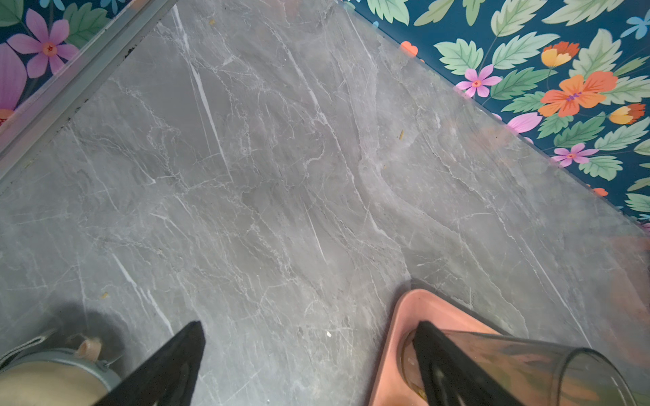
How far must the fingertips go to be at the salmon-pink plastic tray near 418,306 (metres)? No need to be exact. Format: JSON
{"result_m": 0.21}
